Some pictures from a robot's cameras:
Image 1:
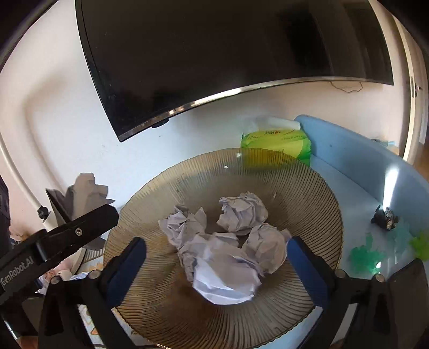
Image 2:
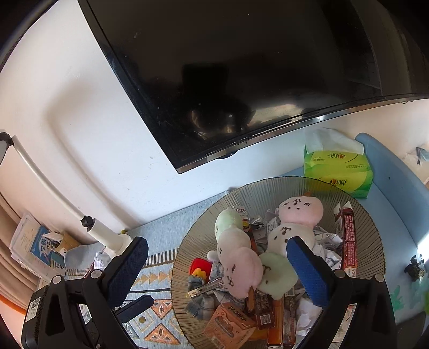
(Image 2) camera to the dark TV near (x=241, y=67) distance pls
It's roughly 12.9 cm from the lens.
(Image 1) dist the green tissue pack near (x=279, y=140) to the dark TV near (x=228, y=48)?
My estimate is 17.2 cm.
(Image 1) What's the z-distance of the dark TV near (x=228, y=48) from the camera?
16.7 cm, roughly.
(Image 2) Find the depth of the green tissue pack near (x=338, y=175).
Roughly 21.4 cm.
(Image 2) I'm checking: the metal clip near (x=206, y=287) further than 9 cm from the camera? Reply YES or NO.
YES.
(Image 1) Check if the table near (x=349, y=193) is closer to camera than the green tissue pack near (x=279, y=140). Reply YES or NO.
YES.
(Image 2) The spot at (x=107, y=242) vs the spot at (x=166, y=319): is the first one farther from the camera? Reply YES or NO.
YES.
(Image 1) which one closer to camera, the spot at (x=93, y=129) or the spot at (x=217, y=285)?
The spot at (x=217, y=285) is nearer the lens.
